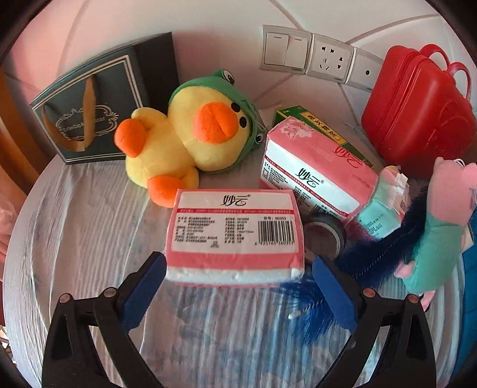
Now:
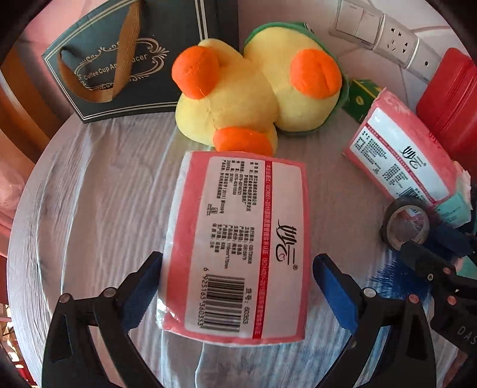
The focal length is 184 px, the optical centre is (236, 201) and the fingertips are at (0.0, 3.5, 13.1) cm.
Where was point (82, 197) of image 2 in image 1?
[66, 226]
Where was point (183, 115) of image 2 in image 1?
[129, 167]
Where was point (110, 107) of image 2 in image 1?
[84, 154]
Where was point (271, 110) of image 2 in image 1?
[186, 158]
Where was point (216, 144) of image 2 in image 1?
[148, 189]
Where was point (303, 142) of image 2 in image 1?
[226, 176]
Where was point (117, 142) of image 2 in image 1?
[90, 184]
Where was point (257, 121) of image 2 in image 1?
[177, 168]
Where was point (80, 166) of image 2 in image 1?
[64, 201]
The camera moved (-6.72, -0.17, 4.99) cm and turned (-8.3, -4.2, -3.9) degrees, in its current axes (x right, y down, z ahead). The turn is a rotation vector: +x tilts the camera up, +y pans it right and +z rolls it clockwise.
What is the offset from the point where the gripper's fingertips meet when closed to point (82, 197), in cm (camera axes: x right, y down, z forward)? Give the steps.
Match in image 1: (66, 226)
Lens distortion: too large to triangulate
Depth by eye ≈ 16.6 cm
Right of the camera ≈ -19.0 cm
Down from the camera ≈ -0.5 cm
Offset = (right, down, depth) - fingertips = (-19.0, -0.5, 16.6) - (0.0, 3.5, 13.1) = (-19.0, -4.0, 3.5) cm
Between the fingers? no
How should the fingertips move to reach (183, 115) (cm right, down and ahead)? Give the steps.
Match in image 1: (129, 167)
Lens distortion: too large to triangulate
Depth by eye ≈ 14.7 cm
Right of the camera ≈ -4.8 cm
Down from the camera ≈ -7.7 cm
Offset = (right, down, depth) - fingertips = (-4.8, -7.7, 14.7) - (0.0, 3.5, 13.1) = (-4.8, -11.2, 1.6) cm
Between the fingers? no
